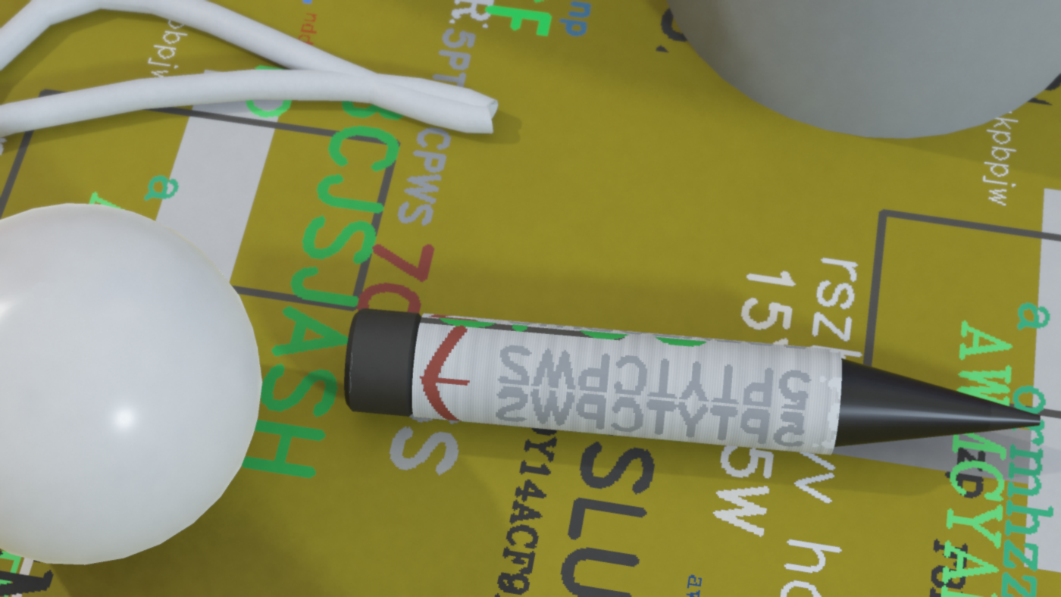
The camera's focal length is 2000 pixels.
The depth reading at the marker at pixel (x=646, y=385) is 32.8 cm.
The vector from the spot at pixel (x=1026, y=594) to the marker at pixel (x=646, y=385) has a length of 7.1 cm.
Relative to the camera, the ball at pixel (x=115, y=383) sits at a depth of 28.9 cm.
